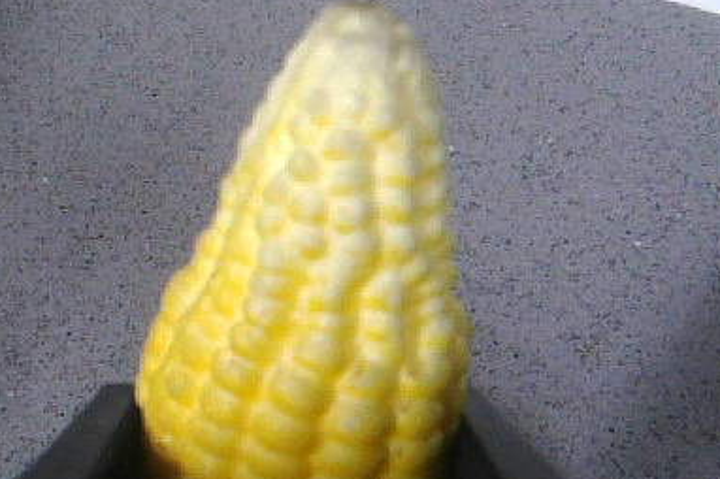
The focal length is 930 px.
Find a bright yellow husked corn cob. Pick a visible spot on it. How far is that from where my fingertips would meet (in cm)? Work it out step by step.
Where the fingertips would meet: at (295, 451), depth: about 12.0 cm
Bright yellow husked corn cob: at (300, 387), depth: about 9.8 cm
Forward = object depth - fingertip depth = 9.8 - 12.0 = -2.2 cm
Right of the fingertips: about 0.1 cm
Down from the fingertips: about -1.2 cm
Distance = sqrt(forward^2 + right^2 + down^2) = sqrt((-2.2)^2 + 0.1^2 + (-1.2)^2) = 2.5 cm
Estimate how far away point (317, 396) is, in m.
0.098
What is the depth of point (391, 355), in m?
0.099
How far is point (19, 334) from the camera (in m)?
0.490
